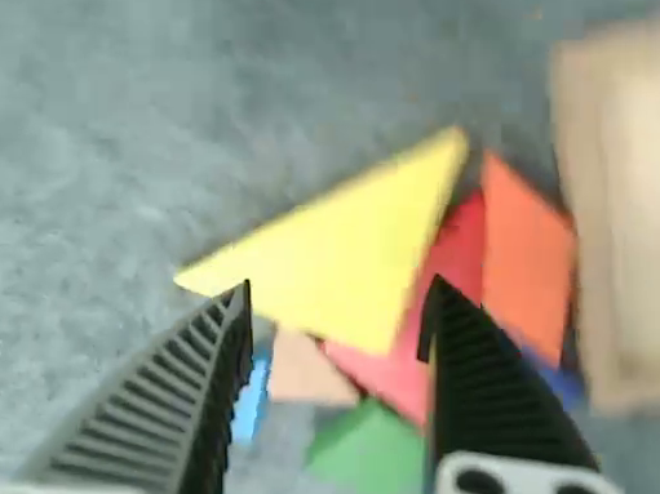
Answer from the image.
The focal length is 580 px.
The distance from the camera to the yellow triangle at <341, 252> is 17.3 cm.
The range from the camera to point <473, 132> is 17.0 cm.
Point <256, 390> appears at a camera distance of 19.7 cm.
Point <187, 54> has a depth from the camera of 16.3 cm.
